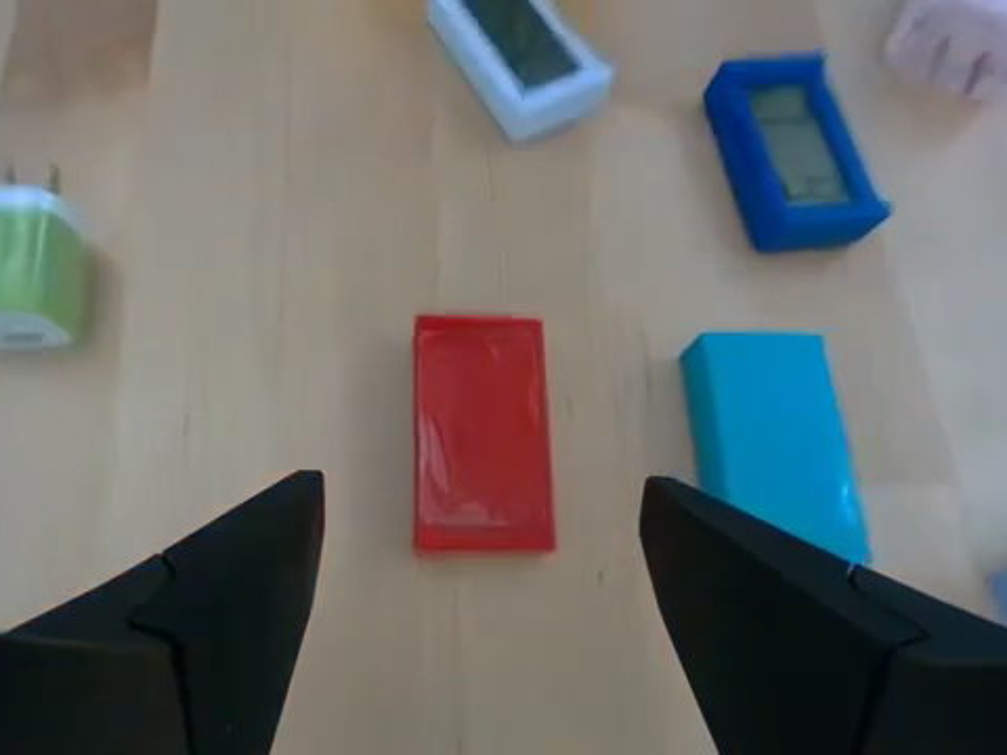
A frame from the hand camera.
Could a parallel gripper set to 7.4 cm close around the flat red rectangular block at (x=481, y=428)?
Yes.
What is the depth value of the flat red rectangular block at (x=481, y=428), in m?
Approx. 0.170 m.
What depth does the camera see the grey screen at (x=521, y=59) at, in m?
Approx. 0.215 m.
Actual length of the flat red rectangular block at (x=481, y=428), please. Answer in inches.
Approx. 2.4 in.
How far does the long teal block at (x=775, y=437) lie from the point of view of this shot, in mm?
Approx. 172 mm.
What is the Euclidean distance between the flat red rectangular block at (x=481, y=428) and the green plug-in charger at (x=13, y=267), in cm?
Approx. 12.4 cm.
